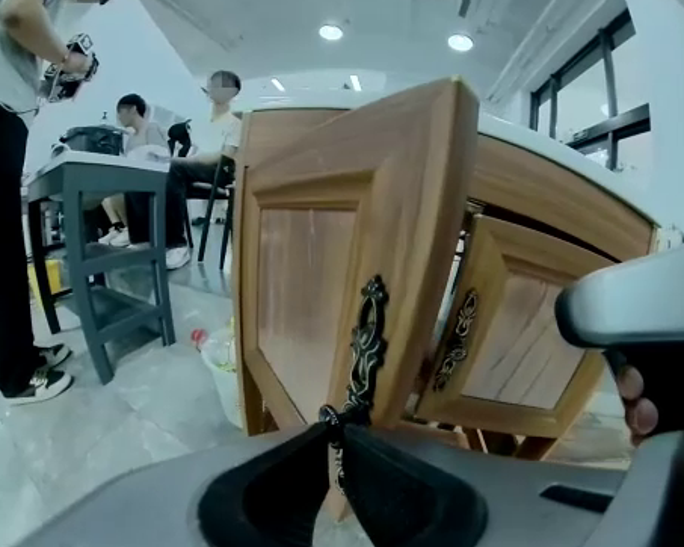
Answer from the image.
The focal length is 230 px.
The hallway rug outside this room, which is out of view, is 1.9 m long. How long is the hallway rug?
The hallway rug is 1.9 m long.
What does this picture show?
A gripper is at the ornate dark handle of an open wooden cabinet door in a bright indoor room with people in the background.
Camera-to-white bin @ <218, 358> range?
49.9cm
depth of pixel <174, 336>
87.6cm
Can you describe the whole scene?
A wide-angle view from a gripper shows a wooden cabinet with panelled doors and ornate dark metal handles, one of them swung open. To the left, a person stands near a dark grey stool-like piece of furniture, while two others sit farther back. The room has a pale tiled floor, ceiling lights and dark-framed windows on the right.
